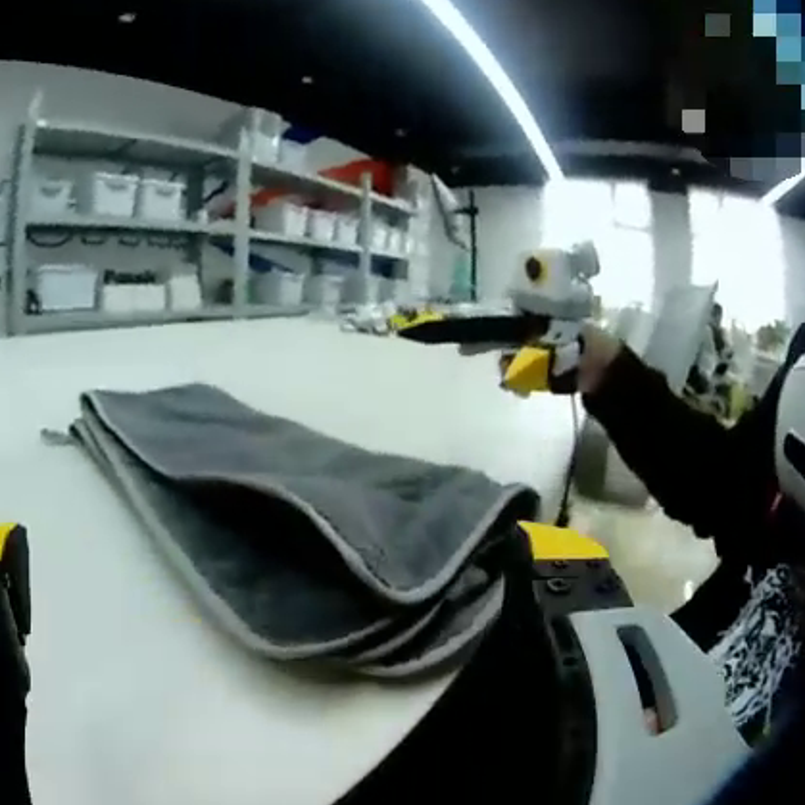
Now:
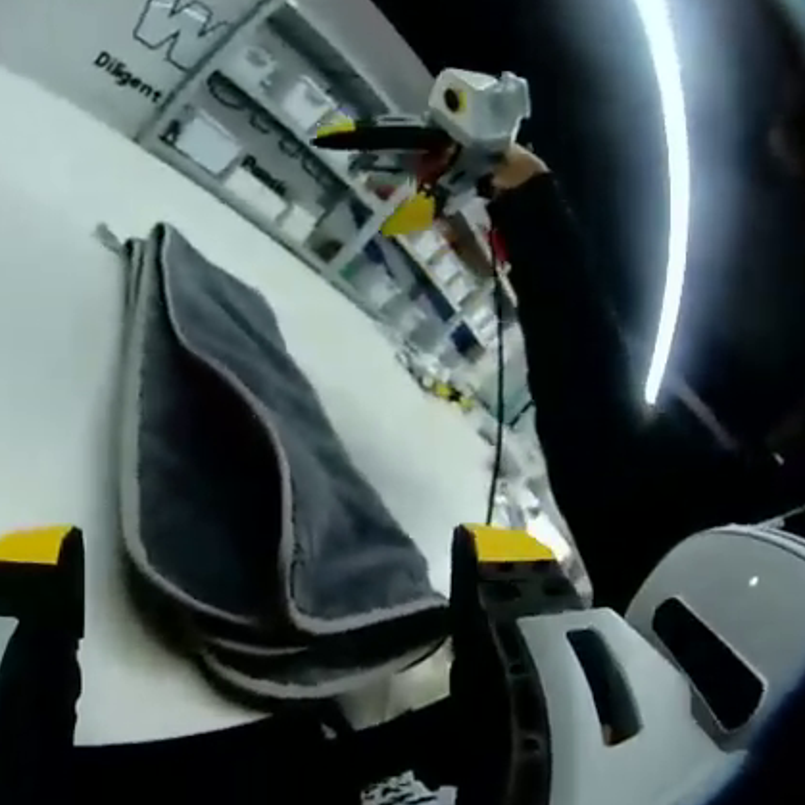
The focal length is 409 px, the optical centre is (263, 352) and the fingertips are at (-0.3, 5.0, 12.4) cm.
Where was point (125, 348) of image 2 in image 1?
[135, 513]
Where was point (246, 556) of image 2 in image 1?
[336, 583]
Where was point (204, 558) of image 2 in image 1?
[309, 609]
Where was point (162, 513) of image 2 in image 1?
[255, 604]
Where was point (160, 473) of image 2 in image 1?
[230, 579]
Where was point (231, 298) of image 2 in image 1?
[180, 407]
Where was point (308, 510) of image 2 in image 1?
[350, 519]
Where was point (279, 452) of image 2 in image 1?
[296, 501]
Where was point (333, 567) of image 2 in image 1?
[409, 537]
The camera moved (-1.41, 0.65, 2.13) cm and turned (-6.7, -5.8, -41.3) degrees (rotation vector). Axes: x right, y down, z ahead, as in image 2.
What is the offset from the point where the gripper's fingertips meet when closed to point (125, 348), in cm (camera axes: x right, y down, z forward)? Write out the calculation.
Match in image 1: (135, 513)
Lens distortion: too large to triangulate
Estimated depth ≈ 24.4 cm
Right of the camera ≈ -8.5 cm
Down from the camera ≈ -0.2 cm
Offset = (right, down, depth) − fingertips = (-8.5, -0.2, 24.4) − (-0.3, 5.0, 12.4) = (-8.2, -5.2, 12.0) cm
Is that point where the fingertips would close? no
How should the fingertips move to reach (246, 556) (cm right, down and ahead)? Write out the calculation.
Match in image 1: (336, 583)
Lens distortion: too large to triangulate
Estimated depth ≈ 13.9 cm
Right of the camera ≈ -0.6 cm
Down from the camera ≈ 7.6 cm
Offset = (right, down, depth) − fingertips = (-0.6, 7.6, 13.9) − (-0.3, 5.0, 12.4) = (-0.3, 2.6, 1.5) cm
Is that point where the fingertips would close? no
